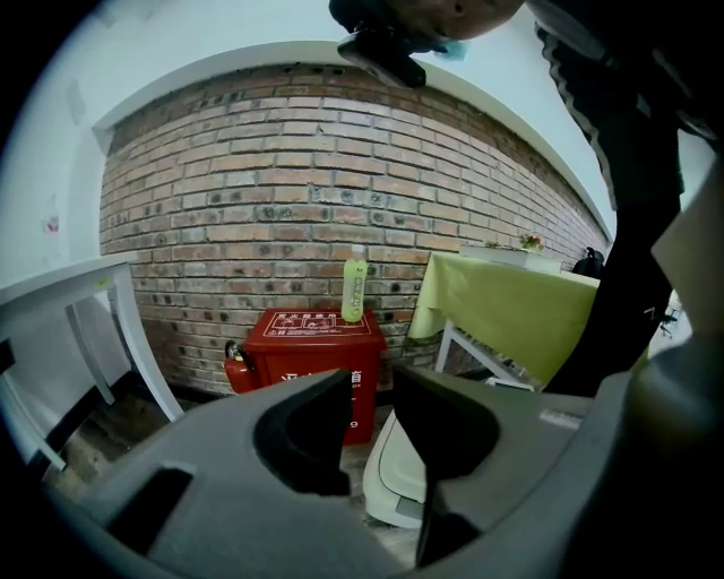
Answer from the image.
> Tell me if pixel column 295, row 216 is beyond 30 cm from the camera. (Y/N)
Y
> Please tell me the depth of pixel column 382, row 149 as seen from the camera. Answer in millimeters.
Approximately 483 mm.
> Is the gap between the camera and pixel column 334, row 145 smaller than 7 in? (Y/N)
N
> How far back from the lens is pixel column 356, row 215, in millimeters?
About 524 mm.
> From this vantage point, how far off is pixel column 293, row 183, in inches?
Estimated at 18.1 in.
